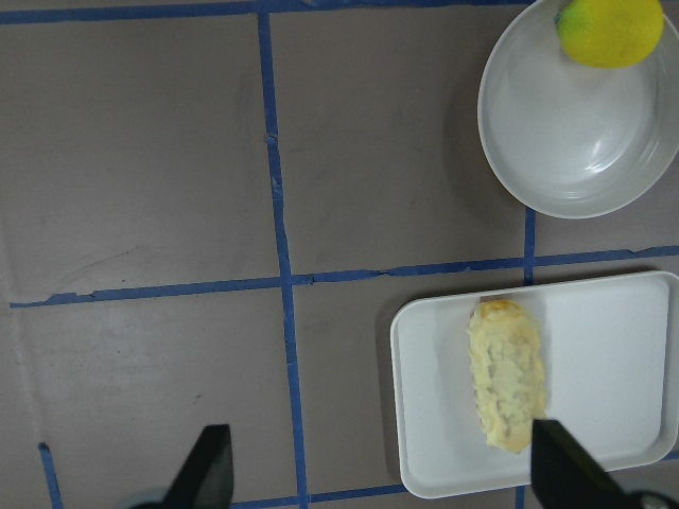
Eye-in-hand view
> Which half of the photo should I crop off to keep the part of the plate located at (609, 329), left or right?
(A) left (B) right
A
> To get the plate located at (609, 329) more centred, should the arm rotate the camera a bit left?
(A) yes (B) no
B
